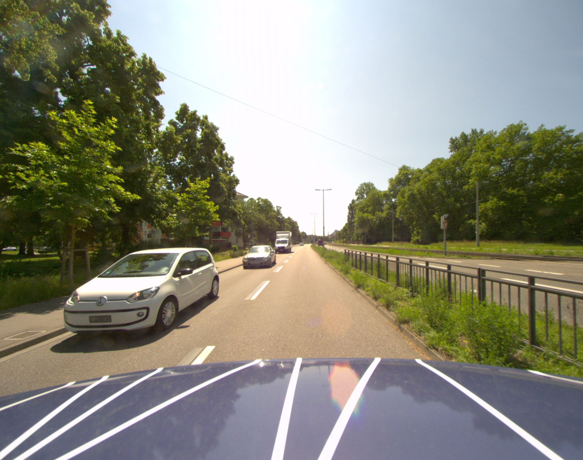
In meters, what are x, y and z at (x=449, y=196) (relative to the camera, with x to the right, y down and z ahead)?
(34.61, -7.28, 50.24)

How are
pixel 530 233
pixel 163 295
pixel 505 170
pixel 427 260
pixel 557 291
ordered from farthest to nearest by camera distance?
pixel 505 170, pixel 530 233, pixel 427 260, pixel 557 291, pixel 163 295

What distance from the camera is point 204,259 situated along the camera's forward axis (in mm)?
6525

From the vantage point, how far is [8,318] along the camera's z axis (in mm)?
5323

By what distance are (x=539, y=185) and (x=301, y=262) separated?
46955 millimetres

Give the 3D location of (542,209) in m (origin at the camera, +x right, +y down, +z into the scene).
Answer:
(41.73, -3.32, 37.39)

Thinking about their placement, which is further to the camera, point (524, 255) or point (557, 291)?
point (524, 255)

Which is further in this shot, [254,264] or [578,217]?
[578,217]

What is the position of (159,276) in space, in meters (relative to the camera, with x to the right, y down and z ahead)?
(-3.29, 1.18, 5.82)

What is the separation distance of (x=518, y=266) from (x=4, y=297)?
68.7 feet

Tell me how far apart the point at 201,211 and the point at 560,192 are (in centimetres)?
6305

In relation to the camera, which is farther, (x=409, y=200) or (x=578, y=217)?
(x=409, y=200)

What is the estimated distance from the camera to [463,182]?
5097 cm

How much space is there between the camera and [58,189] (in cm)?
776

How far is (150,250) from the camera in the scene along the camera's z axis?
1749 centimetres

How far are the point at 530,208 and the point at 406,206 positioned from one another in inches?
862

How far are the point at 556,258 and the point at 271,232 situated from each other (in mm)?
61167

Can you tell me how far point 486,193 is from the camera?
4374 cm

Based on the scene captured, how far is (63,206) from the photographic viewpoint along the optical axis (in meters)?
8.09

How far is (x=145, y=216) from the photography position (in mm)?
15645

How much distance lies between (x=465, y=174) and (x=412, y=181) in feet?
44.4

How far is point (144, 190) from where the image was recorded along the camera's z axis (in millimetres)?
15500

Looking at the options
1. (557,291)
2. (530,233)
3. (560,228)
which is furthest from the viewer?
(530,233)
